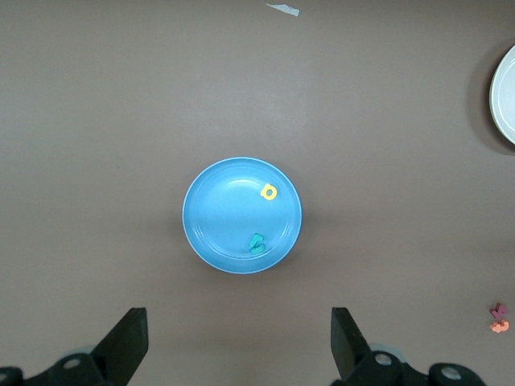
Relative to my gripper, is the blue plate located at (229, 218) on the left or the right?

left

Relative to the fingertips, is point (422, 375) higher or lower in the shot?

lower

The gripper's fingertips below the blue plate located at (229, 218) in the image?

yes

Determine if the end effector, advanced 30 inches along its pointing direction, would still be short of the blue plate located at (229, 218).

no

